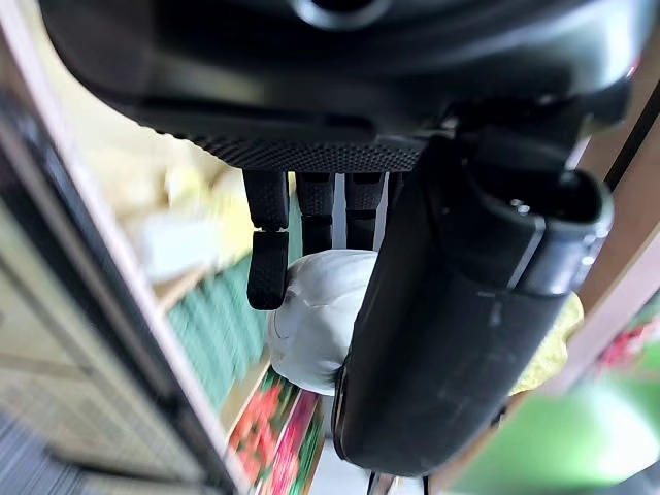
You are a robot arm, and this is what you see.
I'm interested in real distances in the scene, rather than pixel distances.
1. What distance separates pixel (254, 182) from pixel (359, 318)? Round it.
3 inches.
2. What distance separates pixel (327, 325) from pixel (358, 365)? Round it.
2 inches.
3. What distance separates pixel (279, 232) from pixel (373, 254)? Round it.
2 inches.
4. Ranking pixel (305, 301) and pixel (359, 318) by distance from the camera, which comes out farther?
Pixel (305, 301).
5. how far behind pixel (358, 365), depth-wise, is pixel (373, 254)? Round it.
3 inches.
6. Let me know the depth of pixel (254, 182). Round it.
5 inches.
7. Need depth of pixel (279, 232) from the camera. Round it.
6 inches.
